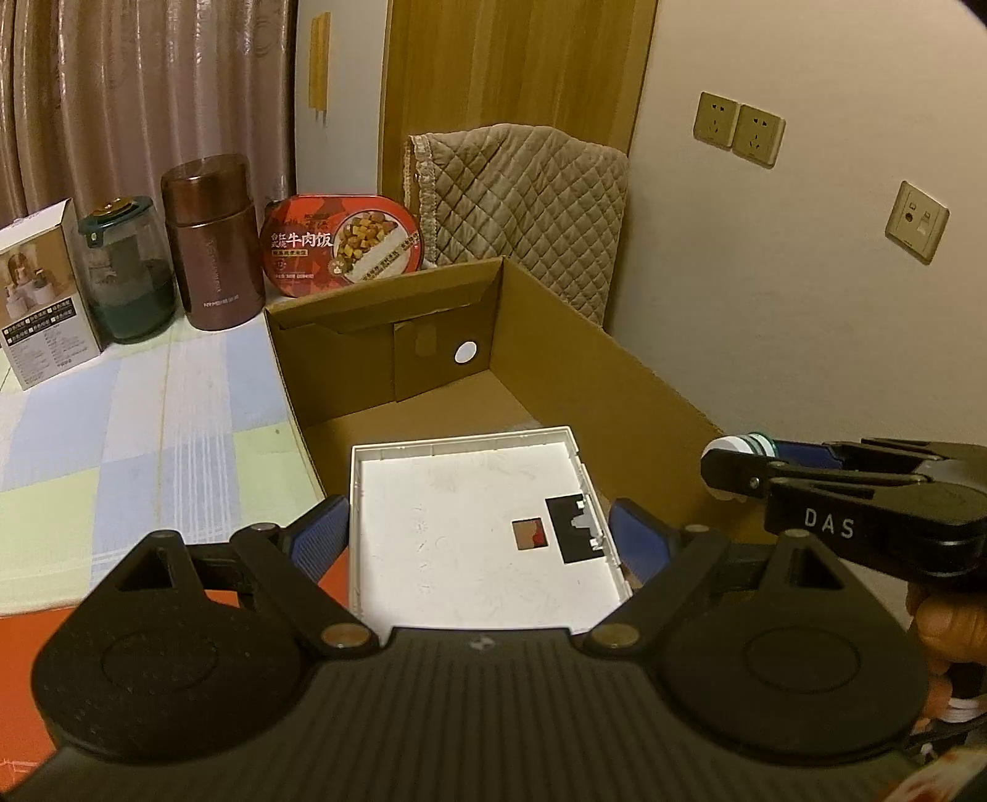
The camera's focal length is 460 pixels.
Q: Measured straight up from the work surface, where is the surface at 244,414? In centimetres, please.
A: 0.0 centimeters
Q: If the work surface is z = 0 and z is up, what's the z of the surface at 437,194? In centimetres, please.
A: 9.8 centimeters
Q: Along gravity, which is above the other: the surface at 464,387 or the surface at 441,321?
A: the surface at 441,321
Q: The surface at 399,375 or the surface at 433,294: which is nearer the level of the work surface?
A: the surface at 399,375
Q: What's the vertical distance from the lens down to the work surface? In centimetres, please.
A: 30.2 centimeters
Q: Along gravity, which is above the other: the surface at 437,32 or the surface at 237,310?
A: the surface at 437,32
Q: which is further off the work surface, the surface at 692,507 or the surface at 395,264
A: the surface at 692,507
